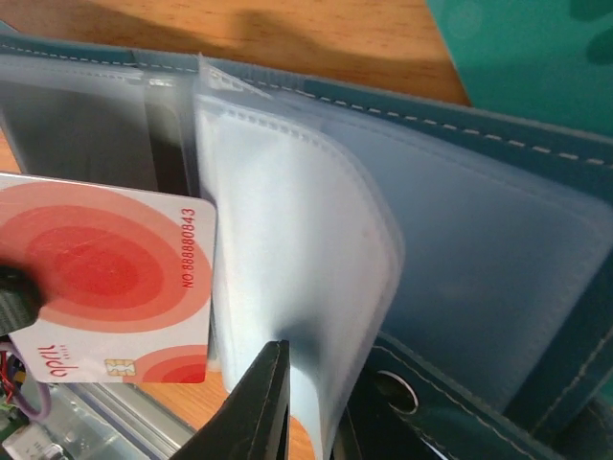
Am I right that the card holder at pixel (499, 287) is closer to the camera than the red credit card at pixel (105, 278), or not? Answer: yes
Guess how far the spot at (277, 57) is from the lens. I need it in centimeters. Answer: about 6.9 cm
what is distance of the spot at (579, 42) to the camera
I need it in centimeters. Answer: about 4.5 cm
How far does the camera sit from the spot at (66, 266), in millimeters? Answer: about 89 mm
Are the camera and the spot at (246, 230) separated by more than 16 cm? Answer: no
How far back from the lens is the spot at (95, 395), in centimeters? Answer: about 31.3 cm
